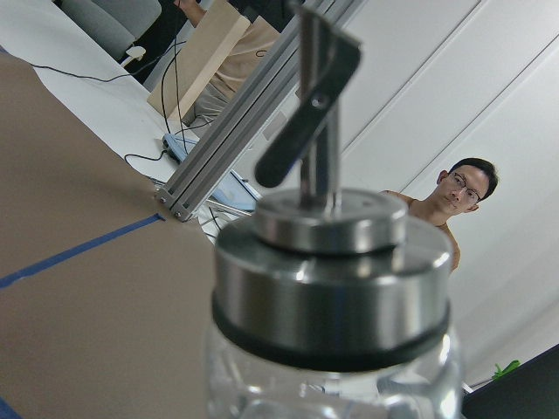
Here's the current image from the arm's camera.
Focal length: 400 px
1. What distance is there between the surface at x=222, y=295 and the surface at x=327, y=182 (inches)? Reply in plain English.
roughly 3.4 inches
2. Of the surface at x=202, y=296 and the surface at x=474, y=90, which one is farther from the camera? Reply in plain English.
The surface at x=474, y=90 is the more distant one.
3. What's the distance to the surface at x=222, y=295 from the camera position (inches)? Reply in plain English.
8.7 inches, roughly.
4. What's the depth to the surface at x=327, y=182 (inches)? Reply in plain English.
The depth is 8.8 inches.
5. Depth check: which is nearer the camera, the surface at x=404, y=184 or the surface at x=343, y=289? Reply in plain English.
The surface at x=343, y=289, by the look of it.
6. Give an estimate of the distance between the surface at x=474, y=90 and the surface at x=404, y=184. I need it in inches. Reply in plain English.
Estimated: 25.7 inches.
